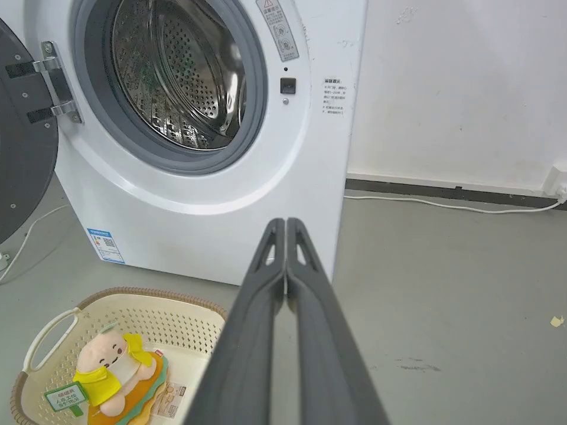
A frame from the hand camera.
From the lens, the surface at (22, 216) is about 50 cm away.
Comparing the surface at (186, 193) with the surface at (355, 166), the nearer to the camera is the surface at (186, 193).
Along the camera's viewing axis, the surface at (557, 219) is 91 cm out.
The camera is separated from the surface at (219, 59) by 76 cm.
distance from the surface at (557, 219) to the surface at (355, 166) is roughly 66 cm
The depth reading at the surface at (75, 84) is 49 cm.
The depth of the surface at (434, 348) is 59 cm.
